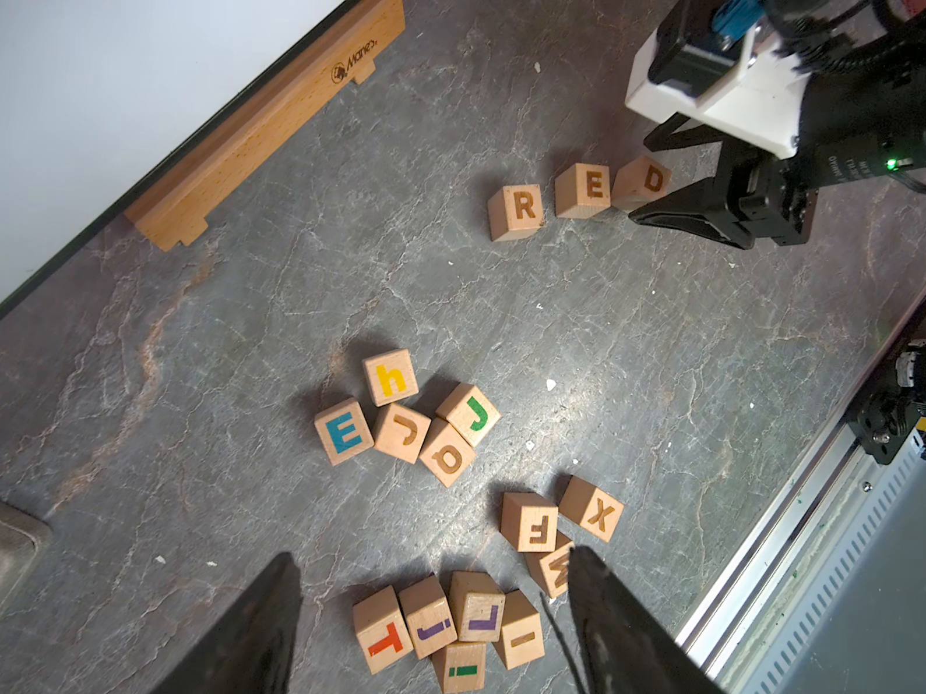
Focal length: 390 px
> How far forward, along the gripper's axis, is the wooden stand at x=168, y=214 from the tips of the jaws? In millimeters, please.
141 mm.
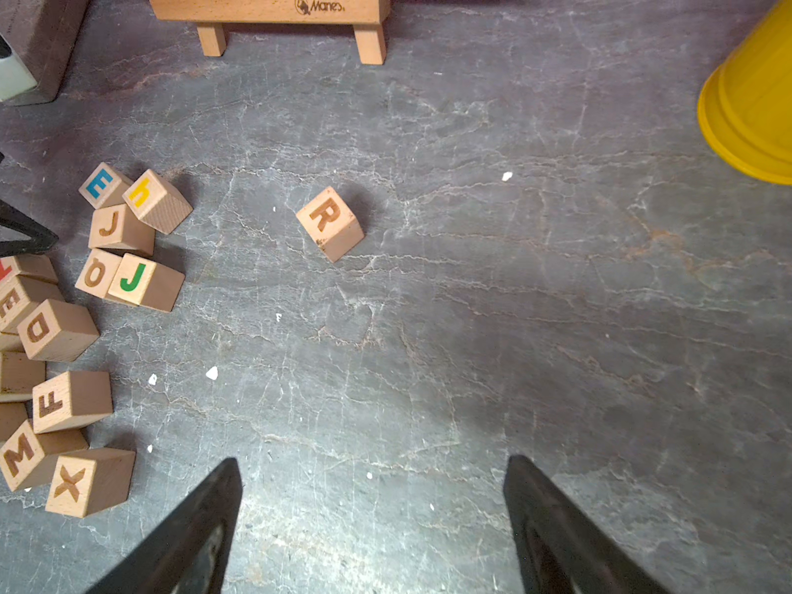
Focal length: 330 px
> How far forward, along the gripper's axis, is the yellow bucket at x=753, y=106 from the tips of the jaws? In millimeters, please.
140 mm.
